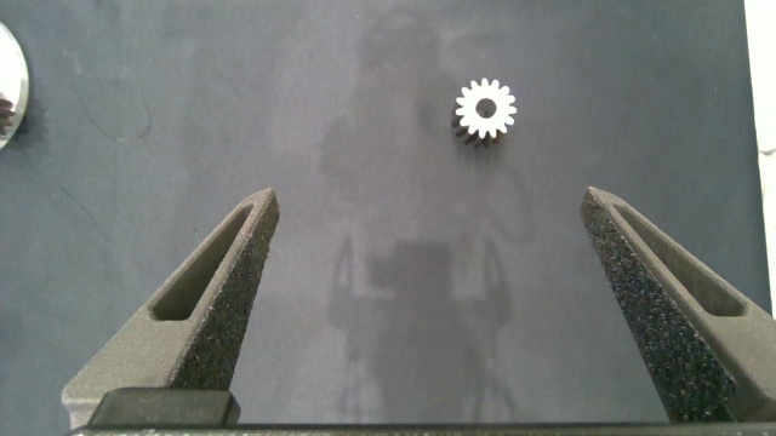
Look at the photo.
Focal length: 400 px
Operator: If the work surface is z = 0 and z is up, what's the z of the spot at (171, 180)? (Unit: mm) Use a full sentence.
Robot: Measured up from the work surface, the spot at (171, 180) is at 0 millimeters.
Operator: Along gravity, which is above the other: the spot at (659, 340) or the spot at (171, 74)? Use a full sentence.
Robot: Of the spot at (659, 340) and the spot at (171, 74), the spot at (659, 340) is higher.
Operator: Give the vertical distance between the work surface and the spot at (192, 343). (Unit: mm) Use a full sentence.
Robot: Measured up from the work surface, the spot at (192, 343) is at 218 millimeters.
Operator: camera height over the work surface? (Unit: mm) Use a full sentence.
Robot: The camera is 291 millimeters above the work surface.
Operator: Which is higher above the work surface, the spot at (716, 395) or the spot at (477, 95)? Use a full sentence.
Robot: The one that's higher is the spot at (716, 395).
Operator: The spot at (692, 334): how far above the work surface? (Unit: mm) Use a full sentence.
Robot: Relative to the work surface, the height of the spot at (692, 334) is 214 millimeters.
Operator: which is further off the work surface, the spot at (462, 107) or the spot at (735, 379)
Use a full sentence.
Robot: The one that's higher is the spot at (735, 379).
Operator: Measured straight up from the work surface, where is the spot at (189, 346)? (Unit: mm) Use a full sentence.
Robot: Measured up from the work surface, the spot at (189, 346) is at 219 millimeters.
